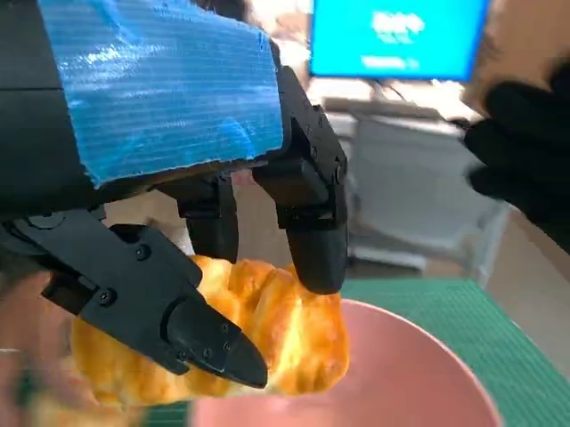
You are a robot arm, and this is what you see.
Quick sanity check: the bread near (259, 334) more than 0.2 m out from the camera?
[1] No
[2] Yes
1
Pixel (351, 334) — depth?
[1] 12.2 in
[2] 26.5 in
1
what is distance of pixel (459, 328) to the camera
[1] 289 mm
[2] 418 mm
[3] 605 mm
2
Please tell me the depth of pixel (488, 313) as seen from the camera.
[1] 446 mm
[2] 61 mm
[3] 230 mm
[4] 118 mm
1
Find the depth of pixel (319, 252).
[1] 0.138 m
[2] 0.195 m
1
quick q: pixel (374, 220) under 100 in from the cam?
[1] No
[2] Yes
2
